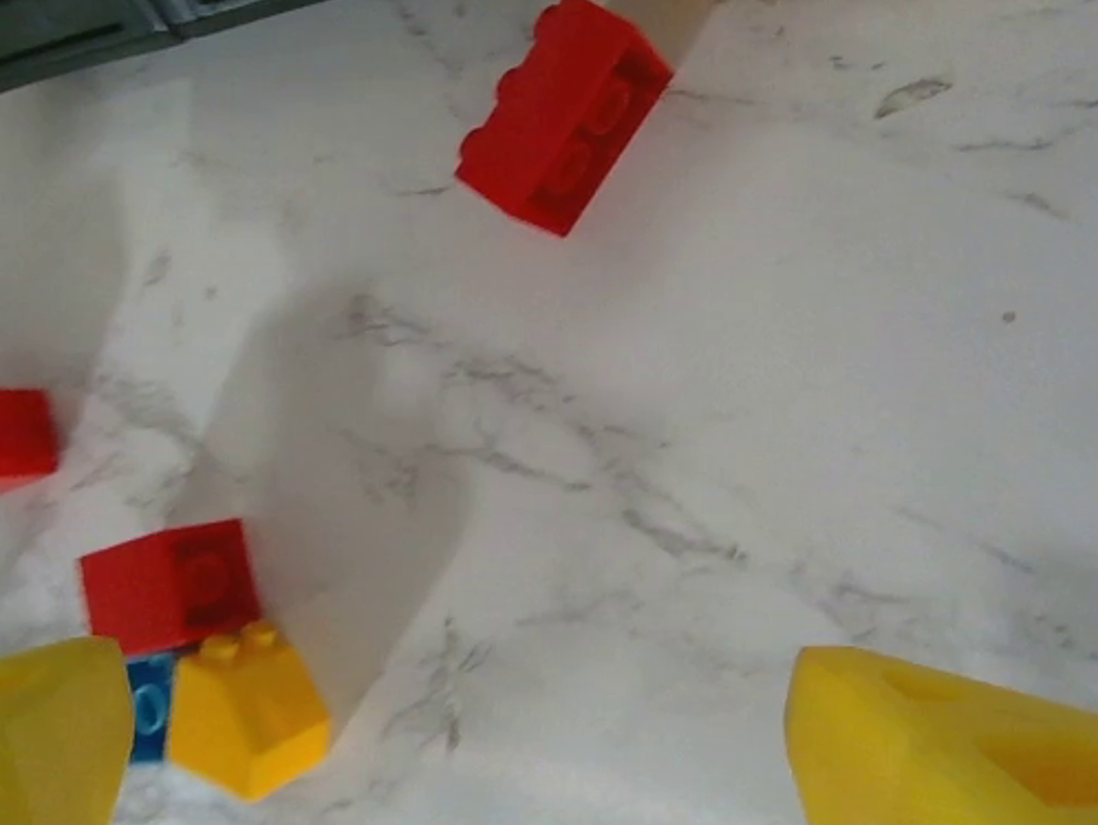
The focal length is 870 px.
(1) Would you mind estimating how wide the loose red brick seen at (565, 111) is? Tell me briefly.
Solution: Roughly 4.7 centimetres.
(2) Which is the more faraway one, the yellow brick seen at (250, 711) or the loose red brick seen at (565, 111)? Answer in a sentence.
Solution: I think the yellow brick.
(3) The marble table seen at (741, 369) is how far from the camera? Tell me briefly.
Solution: Roughly 19.7 centimetres.
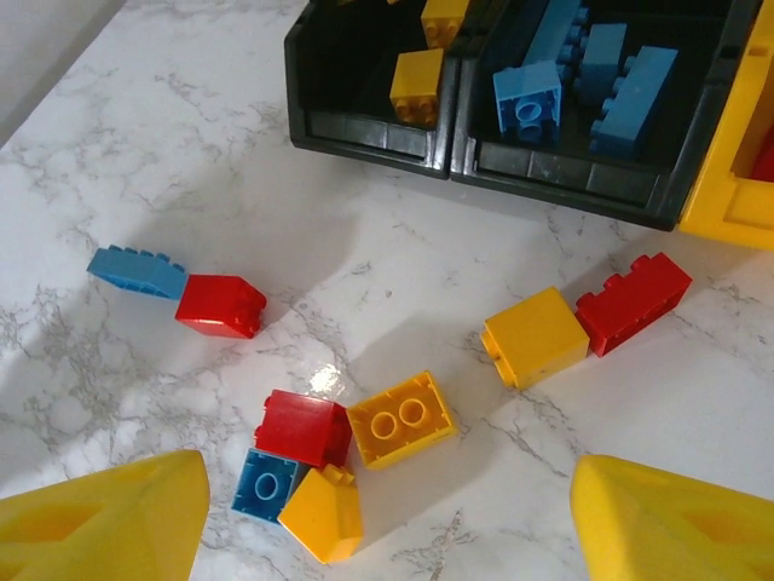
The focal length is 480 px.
(4) Would you mind estimating how wide the yellow slope seen at (324, 512) is? Tell me briefly.
Solution: Roughly 4.2 centimetres.
(5) The yellow two-stud brick seen at (402, 419) is how far from the camera? Tell me briefly.
Solution: Roughly 23.6 centimetres.
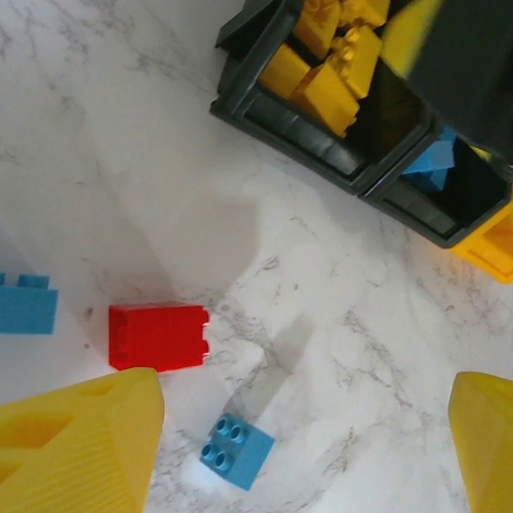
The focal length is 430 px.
(6) Would you mind estimating how wide the small blue brick seen at (237, 452) is? Tell me briefly.
Solution: Roughly 3.7 centimetres.
(7) The long blue brick seen at (4, 305) is how far from the camera? Tell me briefly.
Solution: Roughly 16.6 centimetres.
